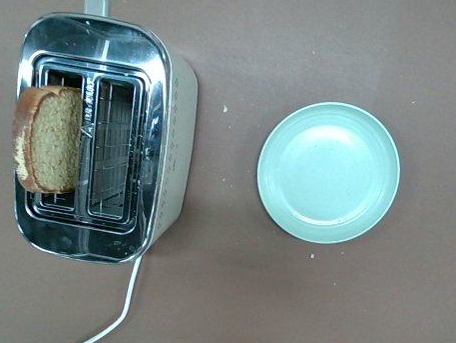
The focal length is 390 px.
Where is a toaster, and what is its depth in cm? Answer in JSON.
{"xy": [166, 122], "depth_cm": 38.6}
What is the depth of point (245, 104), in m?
0.549
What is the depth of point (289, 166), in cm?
55.9
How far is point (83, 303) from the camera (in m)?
0.629
